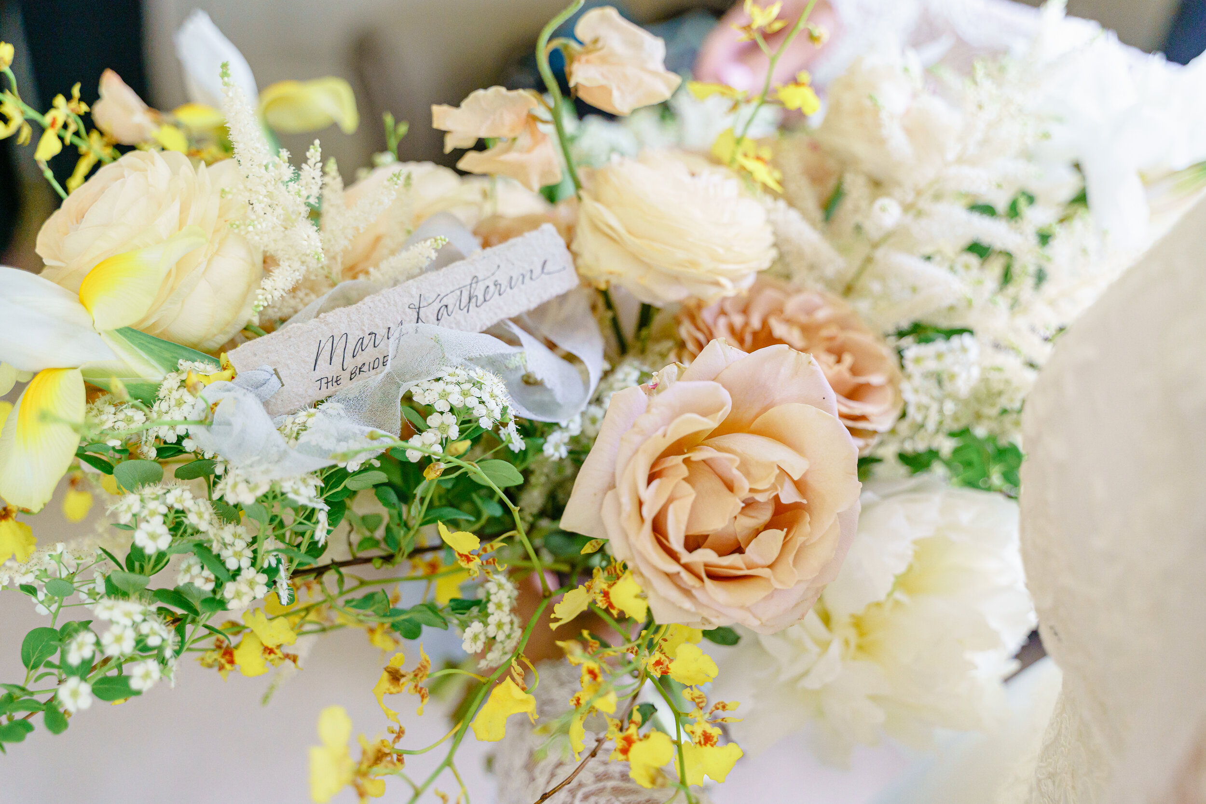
Euclidean the yellow flower petal @ 134,280–the white astilbe plume @ 273,199:
4.4 centimetres
max dimension of the handmade paper tag @ 406,306:
10.1 centimetres
the yellow flower petal @ 134,280/the handmade paper tag @ 406,306 closer to camera:
the yellow flower petal
